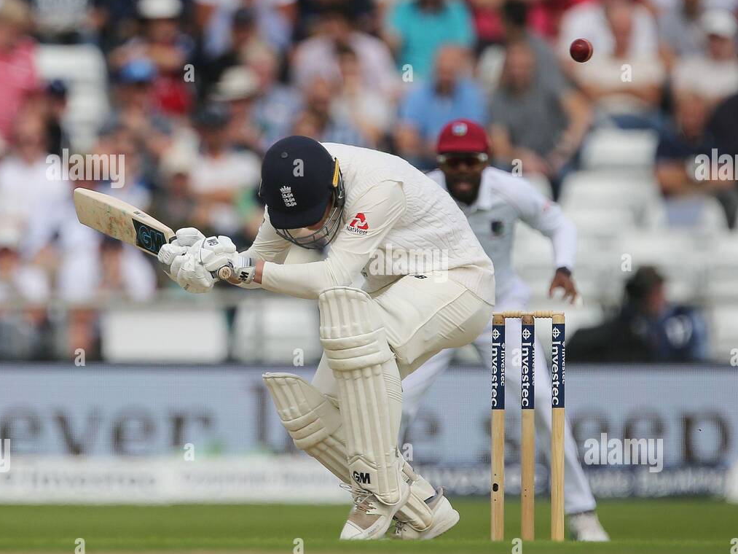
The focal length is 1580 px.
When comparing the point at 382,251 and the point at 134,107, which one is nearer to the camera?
the point at 382,251

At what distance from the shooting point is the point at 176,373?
33.0 feet

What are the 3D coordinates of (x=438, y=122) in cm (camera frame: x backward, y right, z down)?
(-1148, 51, -112)

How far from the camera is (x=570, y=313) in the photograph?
1037cm

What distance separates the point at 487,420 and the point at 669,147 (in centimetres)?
271

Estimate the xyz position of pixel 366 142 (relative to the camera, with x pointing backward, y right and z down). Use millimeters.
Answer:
(-11510, -21, -978)

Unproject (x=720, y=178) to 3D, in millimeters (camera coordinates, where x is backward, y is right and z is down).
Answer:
(-11356, 2542, -708)

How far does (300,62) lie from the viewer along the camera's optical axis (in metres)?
12.2

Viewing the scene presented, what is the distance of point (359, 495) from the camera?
606 centimetres

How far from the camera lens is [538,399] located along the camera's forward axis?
23.7ft

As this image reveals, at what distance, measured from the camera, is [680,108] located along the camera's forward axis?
38.5 ft

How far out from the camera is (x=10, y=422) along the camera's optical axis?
10002mm

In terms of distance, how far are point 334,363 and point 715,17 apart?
23.5 ft

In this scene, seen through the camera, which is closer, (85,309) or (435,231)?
(435,231)

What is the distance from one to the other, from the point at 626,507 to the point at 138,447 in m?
3.07

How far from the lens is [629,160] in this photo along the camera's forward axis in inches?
458

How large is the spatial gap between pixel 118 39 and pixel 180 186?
220 centimetres

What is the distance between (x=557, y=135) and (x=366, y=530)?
6065mm

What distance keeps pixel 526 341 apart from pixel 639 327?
3.69m

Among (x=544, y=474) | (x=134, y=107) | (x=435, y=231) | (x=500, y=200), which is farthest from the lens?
(x=134, y=107)

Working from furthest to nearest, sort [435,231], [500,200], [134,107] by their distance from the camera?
[134,107] > [500,200] > [435,231]

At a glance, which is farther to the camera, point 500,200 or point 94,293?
point 94,293

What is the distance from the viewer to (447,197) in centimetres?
632
